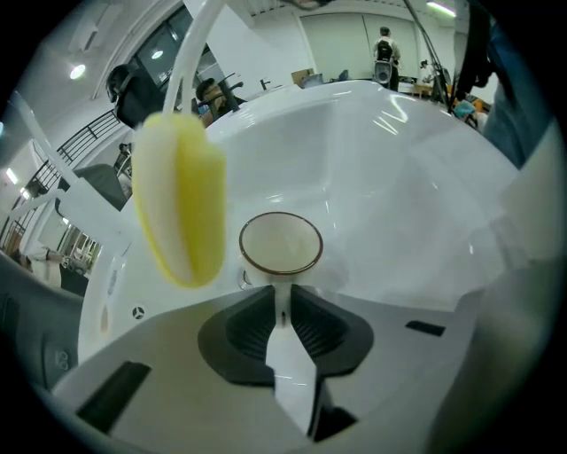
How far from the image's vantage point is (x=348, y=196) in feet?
0.67

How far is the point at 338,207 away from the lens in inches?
8.77

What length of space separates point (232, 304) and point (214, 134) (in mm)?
295

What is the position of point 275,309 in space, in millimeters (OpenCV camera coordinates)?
(-5, 75, 103)

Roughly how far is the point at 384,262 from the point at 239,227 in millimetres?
270

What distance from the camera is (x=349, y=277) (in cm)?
17.5

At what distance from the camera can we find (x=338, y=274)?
0.18 meters

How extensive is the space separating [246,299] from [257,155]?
8.94 inches

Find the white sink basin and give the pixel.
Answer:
[399,177]

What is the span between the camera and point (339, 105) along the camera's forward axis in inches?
6.10

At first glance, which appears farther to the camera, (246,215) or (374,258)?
(246,215)

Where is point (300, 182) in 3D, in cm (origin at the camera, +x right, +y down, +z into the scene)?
(3.9, -8.0, 25.2)

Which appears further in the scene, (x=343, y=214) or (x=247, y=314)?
(x=343, y=214)

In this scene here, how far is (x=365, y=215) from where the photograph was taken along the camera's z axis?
18.3cm

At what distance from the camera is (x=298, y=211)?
25.0 centimetres

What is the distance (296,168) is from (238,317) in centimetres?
23.7

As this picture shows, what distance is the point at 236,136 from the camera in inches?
8.11

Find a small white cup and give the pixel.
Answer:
[279, 244]
